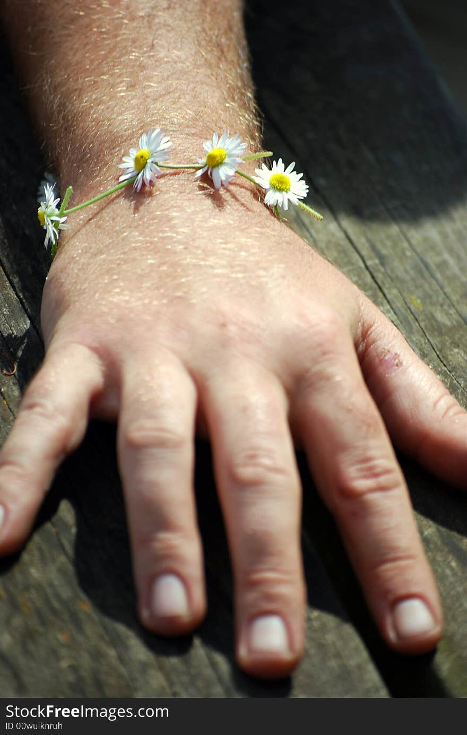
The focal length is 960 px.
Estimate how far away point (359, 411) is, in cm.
26.7
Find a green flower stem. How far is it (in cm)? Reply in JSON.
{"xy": [98, 196], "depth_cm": 30.6}
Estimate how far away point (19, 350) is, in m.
0.295
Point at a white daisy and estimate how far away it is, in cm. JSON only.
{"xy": [51, 216], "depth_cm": 30.8}
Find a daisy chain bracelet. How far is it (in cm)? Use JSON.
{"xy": [154, 165], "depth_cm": 30.3}
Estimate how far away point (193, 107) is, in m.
0.331
